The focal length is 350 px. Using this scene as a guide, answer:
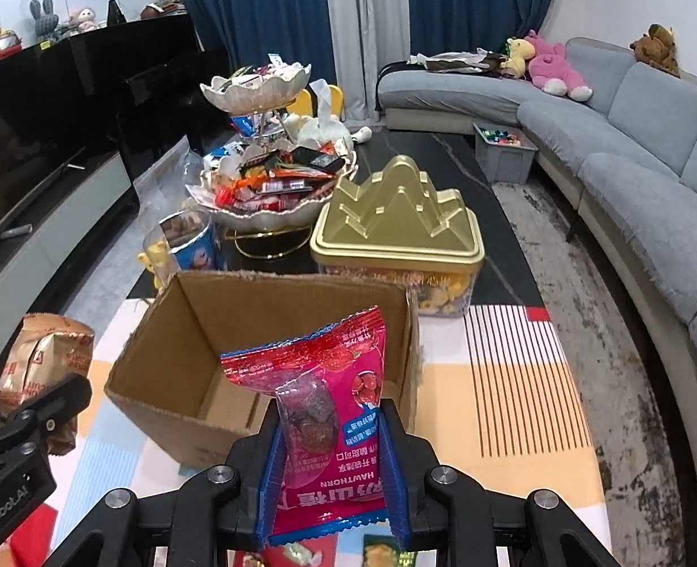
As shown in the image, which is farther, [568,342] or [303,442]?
[568,342]

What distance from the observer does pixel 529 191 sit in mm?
1523

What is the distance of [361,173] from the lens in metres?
0.78

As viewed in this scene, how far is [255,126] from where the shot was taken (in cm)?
87.5

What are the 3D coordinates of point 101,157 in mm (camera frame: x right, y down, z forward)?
(-1223, -669, 1353)

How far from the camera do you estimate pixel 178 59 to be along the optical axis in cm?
153.7

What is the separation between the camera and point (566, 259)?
1143 millimetres

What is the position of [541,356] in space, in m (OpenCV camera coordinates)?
(0.253, 0.088, 0.397)

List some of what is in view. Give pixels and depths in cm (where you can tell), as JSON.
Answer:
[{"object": "red hawthorn snack bag", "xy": [320, 395], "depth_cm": 10.3}, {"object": "grey sofa", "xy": [665, 197]}, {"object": "gold mountain-lid tin", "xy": [398, 231], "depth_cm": 39.1}]

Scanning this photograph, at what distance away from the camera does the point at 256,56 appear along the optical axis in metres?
2.10

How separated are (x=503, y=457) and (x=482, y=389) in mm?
86

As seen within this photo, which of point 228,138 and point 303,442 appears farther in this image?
point 228,138

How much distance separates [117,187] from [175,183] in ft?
3.92

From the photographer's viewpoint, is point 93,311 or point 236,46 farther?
point 236,46

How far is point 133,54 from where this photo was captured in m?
1.47

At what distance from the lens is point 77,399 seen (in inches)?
4.87

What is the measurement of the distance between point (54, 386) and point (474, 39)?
2.83 meters

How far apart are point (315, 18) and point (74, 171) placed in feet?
5.95
